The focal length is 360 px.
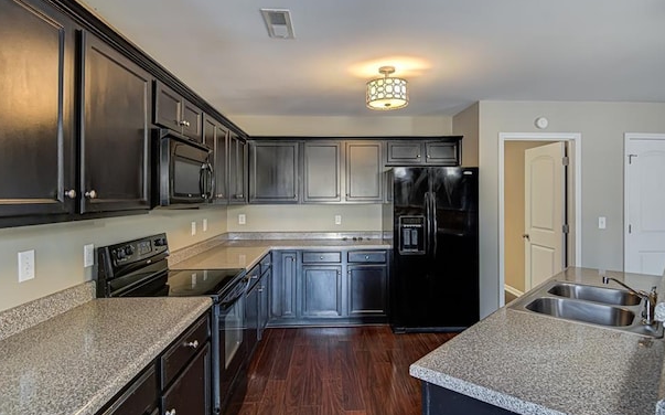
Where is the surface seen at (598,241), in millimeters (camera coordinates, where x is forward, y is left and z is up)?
(3893, -2886, -366)

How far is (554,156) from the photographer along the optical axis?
13.6 ft

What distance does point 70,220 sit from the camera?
1.42 m

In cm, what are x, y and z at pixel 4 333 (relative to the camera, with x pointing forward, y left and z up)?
(139, 124, -48)

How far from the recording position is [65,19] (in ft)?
4.36

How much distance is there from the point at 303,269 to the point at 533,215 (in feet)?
9.86

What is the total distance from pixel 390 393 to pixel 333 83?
100 inches

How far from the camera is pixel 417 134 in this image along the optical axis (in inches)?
182

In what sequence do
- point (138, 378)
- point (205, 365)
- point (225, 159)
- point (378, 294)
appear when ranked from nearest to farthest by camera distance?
point (138, 378) < point (205, 365) < point (225, 159) < point (378, 294)

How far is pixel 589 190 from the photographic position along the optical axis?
3890 millimetres

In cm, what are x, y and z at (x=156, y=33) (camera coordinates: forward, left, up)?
(227, 109, 107)

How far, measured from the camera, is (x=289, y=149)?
169 inches

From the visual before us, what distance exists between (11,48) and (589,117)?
4703mm

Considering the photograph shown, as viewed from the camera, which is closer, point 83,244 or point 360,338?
point 83,244

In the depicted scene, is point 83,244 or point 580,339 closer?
point 580,339

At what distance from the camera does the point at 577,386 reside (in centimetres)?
102

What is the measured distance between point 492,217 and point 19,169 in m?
3.85

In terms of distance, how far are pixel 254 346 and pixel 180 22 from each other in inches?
96.1

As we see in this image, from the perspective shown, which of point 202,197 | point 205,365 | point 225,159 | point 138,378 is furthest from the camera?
point 225,159

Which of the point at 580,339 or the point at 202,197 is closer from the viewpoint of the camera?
the point at 580,339

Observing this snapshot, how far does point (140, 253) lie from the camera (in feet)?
7.70

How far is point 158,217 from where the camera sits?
2.77 m

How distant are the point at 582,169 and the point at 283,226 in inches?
137
